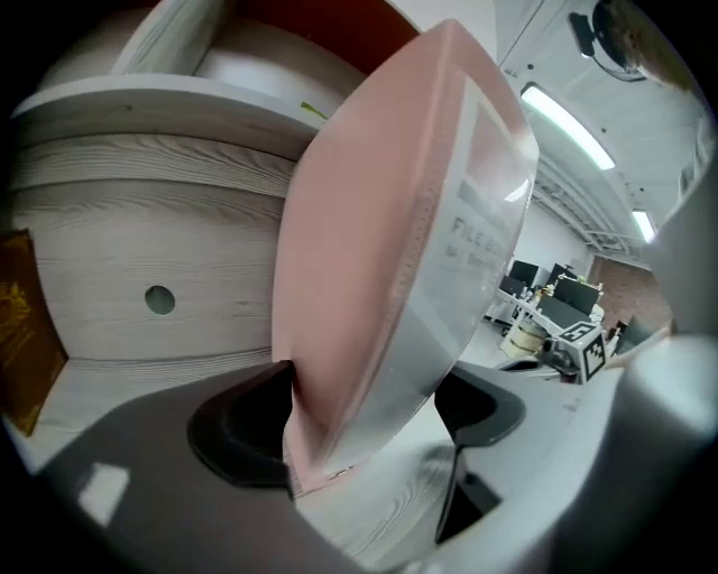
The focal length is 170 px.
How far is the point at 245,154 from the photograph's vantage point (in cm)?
14.6

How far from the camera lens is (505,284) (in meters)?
2.380

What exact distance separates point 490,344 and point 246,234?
2957 mm

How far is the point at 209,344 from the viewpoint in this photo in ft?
0.721

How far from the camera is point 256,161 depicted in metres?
0.159

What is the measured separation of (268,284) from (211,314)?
10.4 cm

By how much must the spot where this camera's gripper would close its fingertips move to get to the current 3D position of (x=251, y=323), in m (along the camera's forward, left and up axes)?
(0.150, 0.197, -0.015)

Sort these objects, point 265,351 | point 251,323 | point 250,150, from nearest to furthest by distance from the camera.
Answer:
point 250,150 < point 251,323 < point 265,351

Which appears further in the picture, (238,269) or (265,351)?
(265,351)

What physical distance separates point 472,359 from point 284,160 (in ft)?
7.360

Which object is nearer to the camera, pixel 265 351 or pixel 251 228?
pixel 251 228

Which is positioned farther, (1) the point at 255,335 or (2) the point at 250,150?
(1) the point at 255,335

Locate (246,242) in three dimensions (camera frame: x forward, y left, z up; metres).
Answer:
(0.206, 0.160, 0.058)

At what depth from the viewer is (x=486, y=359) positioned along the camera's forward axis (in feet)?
5.563

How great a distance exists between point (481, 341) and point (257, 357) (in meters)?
2.776

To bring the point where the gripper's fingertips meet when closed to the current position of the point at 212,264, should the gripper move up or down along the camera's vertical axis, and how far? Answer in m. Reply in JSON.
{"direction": "up", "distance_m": 0.081}

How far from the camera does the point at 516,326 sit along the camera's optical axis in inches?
74.36

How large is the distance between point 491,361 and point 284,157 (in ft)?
8.296

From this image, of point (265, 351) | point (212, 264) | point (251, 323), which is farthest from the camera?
point (265, 351)

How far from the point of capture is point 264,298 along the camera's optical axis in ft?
0.846

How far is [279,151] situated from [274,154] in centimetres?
1.6

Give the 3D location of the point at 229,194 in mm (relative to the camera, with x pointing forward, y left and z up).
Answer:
(166, 165, 113)

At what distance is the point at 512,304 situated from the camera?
9.075 ft

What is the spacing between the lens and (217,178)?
14.2 cm

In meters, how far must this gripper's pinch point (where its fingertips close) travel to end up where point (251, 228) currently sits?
0.225

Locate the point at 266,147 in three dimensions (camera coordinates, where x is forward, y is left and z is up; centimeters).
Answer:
(14.1, 10.4, 15.1)
